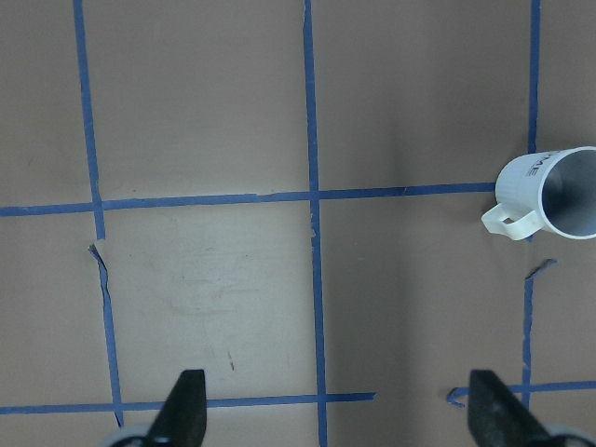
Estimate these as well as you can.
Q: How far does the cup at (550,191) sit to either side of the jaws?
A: Right by 26.0cm
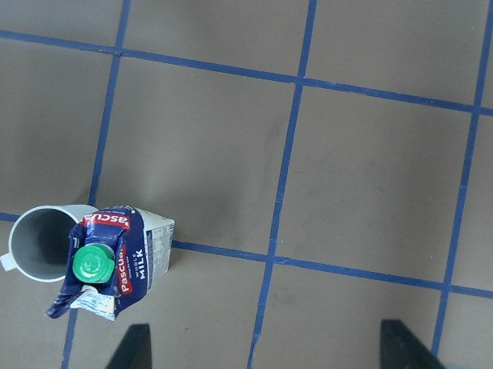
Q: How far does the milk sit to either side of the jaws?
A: Left by 10.9cm
